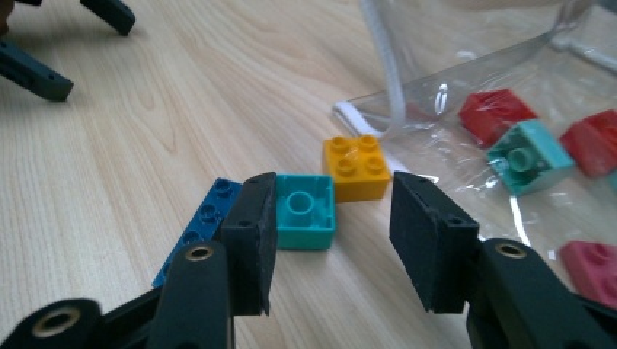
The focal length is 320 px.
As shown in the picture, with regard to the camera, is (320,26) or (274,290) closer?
(274,290)

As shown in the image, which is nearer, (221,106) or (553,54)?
(221,106)

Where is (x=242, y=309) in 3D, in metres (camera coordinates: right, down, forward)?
(-0.016, 0.032, 0.075)

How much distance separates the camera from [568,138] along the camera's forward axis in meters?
0.202

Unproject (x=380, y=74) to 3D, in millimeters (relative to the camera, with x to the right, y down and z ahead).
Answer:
(59, -82, 258)

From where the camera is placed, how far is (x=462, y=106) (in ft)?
0.739

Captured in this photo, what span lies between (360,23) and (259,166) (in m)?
0.202

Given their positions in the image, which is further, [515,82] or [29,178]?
[515,82]

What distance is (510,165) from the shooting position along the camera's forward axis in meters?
0.184

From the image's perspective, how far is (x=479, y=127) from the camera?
20.6cm

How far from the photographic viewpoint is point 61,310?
0.178 feet

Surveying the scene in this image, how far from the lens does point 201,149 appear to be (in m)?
0.200

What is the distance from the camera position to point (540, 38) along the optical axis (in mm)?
287

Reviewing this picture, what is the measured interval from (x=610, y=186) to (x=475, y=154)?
8.0cm

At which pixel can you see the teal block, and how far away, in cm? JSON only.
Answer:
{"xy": [306, 211], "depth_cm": 14.8}

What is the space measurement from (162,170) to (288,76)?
4.80 inches

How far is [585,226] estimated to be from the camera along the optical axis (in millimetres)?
174

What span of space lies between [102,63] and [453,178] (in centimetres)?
27.8
